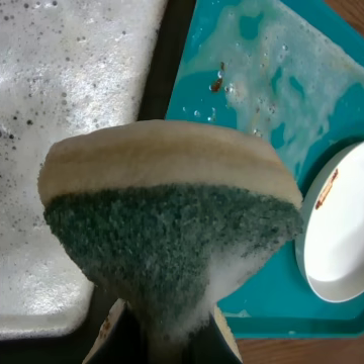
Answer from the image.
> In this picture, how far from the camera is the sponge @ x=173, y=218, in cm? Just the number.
7
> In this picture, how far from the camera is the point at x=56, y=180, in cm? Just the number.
7
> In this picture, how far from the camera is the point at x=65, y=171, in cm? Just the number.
7
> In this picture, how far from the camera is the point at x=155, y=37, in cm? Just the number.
21
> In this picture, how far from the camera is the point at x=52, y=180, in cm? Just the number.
7
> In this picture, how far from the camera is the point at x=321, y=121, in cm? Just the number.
32
